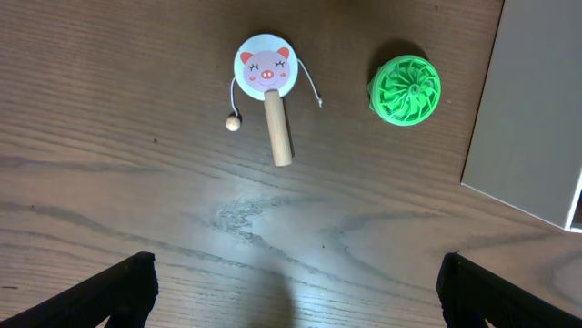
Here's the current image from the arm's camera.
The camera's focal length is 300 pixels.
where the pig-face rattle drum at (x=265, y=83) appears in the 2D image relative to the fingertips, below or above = above
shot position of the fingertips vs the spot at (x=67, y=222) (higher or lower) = lower
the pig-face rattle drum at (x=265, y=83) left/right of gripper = left
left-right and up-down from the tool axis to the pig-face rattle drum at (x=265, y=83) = 21 millimeters to the left and 28 millimeters up
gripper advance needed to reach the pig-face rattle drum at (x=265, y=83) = 163 millimeters
